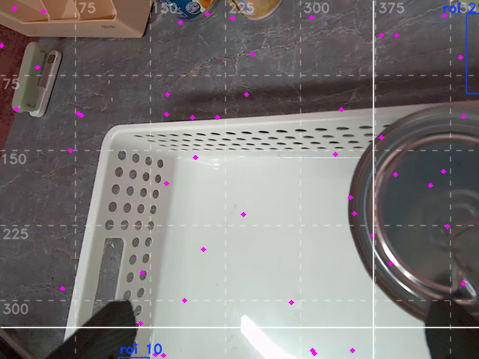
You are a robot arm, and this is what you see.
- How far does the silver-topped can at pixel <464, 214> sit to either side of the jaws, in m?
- Best guess: 0.079 m to the right.
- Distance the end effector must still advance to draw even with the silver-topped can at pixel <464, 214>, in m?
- Something like 0.044 m.
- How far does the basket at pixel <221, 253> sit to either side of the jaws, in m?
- It comes to 0.054 m to the left.
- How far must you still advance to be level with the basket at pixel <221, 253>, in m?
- Estimated 0.165 m.
